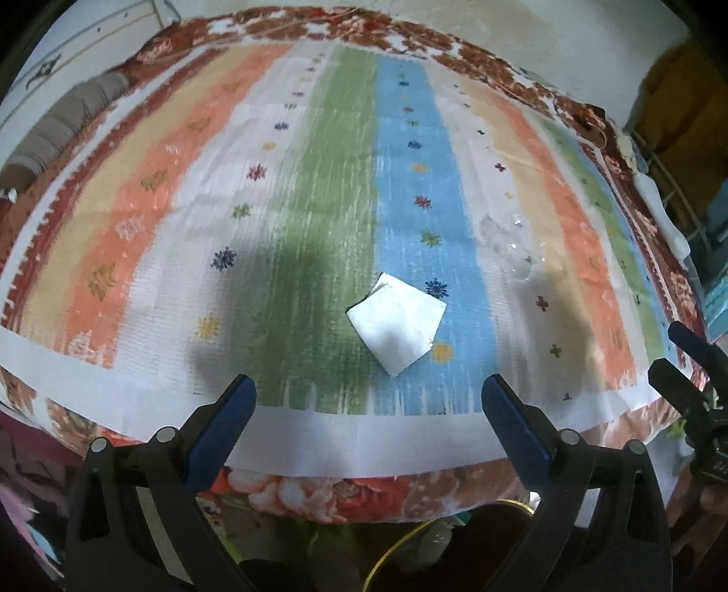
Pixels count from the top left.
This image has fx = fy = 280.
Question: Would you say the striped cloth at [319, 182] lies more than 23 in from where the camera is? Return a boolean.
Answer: False

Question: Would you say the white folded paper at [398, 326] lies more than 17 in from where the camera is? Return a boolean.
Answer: False

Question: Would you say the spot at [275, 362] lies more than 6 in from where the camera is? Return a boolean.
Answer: True

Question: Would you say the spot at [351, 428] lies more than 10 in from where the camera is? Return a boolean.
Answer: False

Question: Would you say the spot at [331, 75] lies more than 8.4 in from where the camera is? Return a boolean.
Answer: True

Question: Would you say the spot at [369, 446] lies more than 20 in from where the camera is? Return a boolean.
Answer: False

